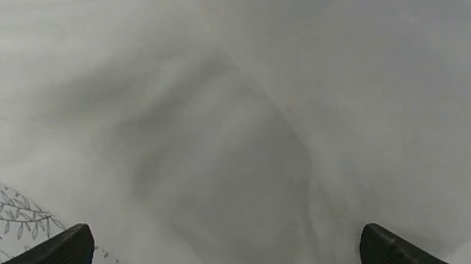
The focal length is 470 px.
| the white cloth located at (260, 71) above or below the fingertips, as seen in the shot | above |
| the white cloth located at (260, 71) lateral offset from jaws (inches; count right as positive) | +0.4 |
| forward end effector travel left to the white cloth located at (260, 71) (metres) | 0.043 |
